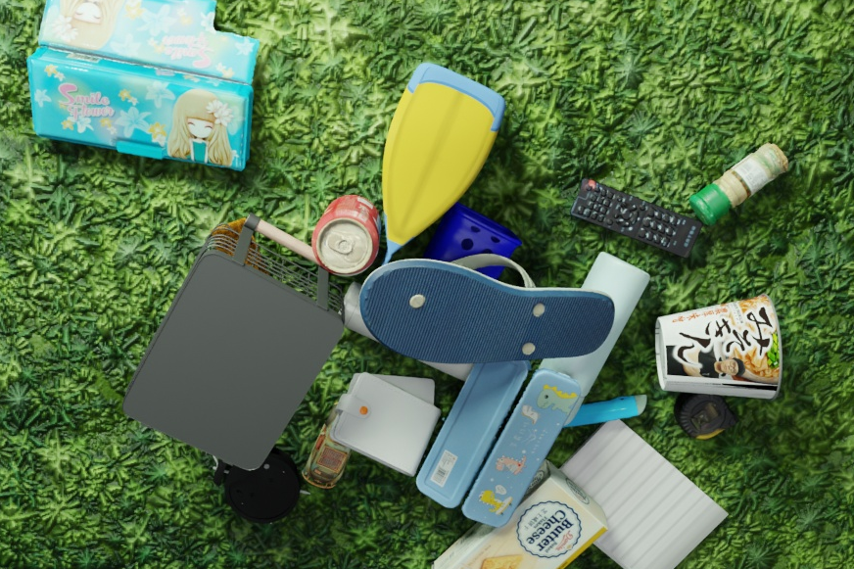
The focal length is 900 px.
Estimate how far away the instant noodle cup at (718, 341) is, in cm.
104.4
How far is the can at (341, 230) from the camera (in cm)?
95.1
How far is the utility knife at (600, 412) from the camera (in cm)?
110.2
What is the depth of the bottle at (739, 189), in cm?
102.5
